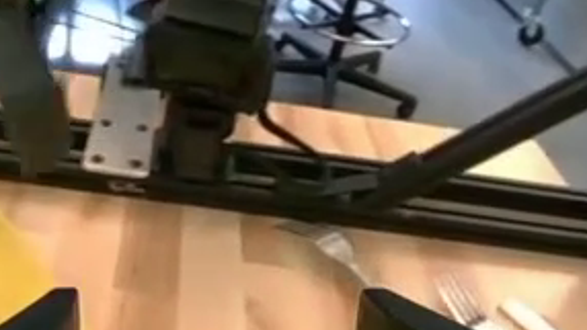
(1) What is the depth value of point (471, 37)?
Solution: Roughly 3.477 metres
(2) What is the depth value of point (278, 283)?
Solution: Roughly 0.461 metres
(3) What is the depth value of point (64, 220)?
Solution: Roughly 0.455 metres
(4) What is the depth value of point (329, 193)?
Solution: Roughly 0.527 metres
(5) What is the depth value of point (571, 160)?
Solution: Roughly 2.658 metres
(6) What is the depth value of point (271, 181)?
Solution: Roughly 0.532 metres
